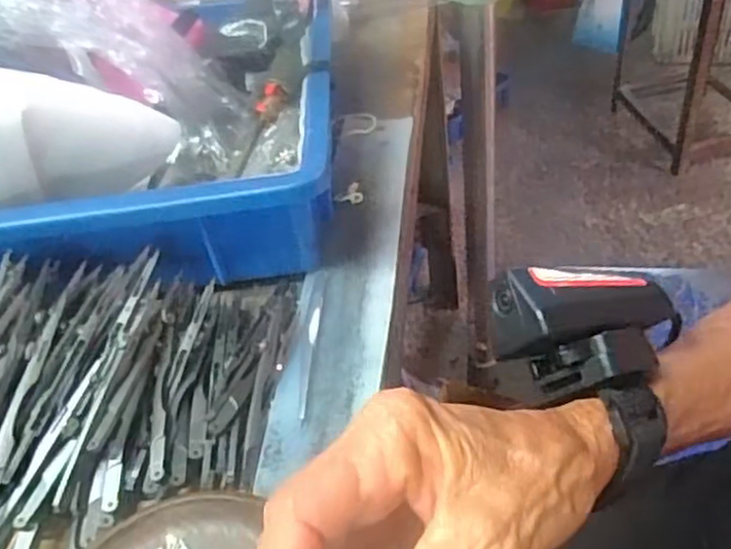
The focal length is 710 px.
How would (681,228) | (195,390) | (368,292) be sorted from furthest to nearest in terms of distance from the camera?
(681,228), (368,292), (195,390)

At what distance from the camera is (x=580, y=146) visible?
5.213 feet

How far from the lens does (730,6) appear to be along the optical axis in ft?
5.478

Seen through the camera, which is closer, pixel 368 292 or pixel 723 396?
pixel 723 396

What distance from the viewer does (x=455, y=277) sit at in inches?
49.32

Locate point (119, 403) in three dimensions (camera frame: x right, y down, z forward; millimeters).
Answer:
(-108, 57, 324)

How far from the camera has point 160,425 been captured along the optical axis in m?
0.323

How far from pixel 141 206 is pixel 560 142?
4.546ft

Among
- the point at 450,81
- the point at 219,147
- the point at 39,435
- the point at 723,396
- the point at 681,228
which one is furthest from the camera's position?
the point at 450,81

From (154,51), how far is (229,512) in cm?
28.6

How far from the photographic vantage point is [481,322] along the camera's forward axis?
1015mm

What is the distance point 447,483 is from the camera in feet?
0.689

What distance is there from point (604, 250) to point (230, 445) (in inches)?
45.04

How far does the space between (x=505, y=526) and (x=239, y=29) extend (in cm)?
42.7

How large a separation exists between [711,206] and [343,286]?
4.009 ft

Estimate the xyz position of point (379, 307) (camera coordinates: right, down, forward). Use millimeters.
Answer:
(8, 18, 393)

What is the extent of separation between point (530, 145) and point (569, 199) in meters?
0.192

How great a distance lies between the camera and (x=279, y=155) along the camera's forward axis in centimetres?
49.6

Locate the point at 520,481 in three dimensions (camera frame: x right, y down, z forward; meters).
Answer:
(0.047, 0.062, 0.213)

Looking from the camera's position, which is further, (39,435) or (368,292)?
(368,292)

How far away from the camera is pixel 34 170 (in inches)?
15.06

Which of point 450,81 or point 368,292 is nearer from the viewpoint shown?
point 368,292

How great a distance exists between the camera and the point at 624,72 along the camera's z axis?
185.5 cm
